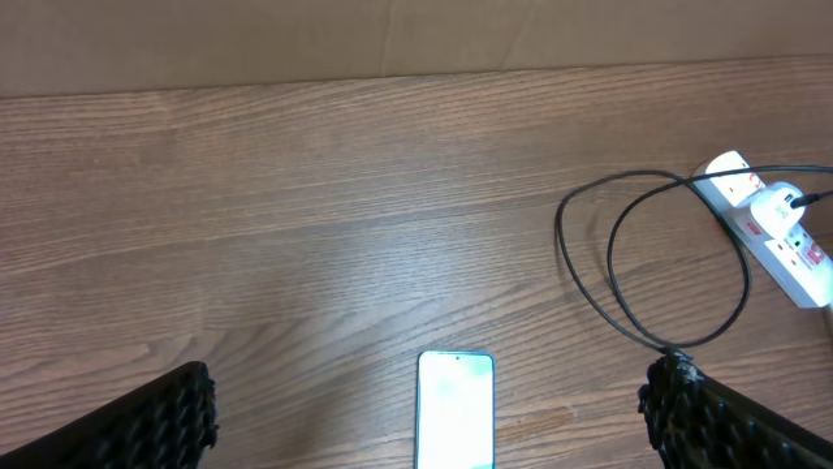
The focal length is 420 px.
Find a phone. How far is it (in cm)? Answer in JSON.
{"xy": [456, 383], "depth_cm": 41.1}
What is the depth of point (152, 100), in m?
0.432
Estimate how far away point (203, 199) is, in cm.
41.8
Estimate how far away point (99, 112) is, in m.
0.421
